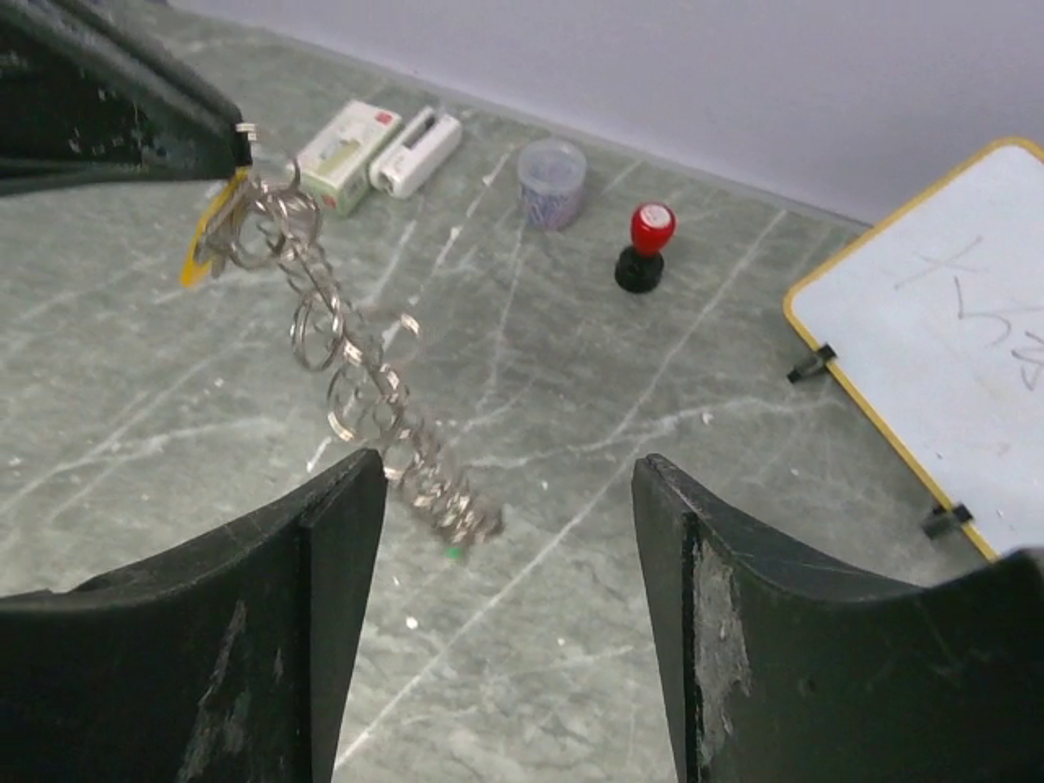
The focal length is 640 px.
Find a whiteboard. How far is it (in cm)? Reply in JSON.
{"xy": [925, 309], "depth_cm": 48.3}
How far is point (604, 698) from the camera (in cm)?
40.3
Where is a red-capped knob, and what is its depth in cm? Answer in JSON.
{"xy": [654, 224], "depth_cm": 50.1}
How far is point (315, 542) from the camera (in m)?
0.103
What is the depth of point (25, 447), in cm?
45.9
